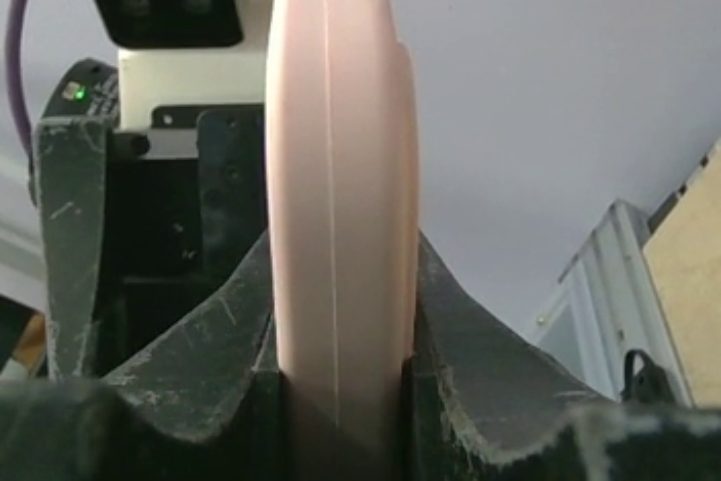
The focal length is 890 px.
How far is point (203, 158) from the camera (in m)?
0.26
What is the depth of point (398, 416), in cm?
8.6
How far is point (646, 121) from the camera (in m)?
0.74
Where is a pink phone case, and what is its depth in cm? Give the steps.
Location: (343, 117)
Opposite edges: (271, 250), (416, 250)
Apparent size = 416 − 271 = 145 px
Actual size ≈ 1.4 cm
Distance = focal length × actual size ÷ apparent size = 890 × 1.4 ÷ 145 = 8.6 cm
